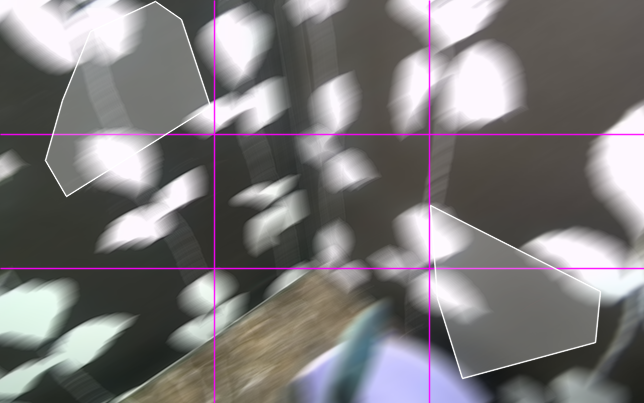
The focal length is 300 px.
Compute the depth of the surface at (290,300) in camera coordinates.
64.6 centimetres
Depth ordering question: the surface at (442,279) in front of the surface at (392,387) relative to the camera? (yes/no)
No
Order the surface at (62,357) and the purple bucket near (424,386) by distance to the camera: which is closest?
The purple bucket near (424,386)
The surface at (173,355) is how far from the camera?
59.7 centimetres
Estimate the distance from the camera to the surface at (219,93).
51.8 centimetres
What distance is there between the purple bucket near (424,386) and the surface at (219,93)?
50.1 centimetres
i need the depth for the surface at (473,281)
43.9 centimetres
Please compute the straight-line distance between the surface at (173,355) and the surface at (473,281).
57.9 centimetres
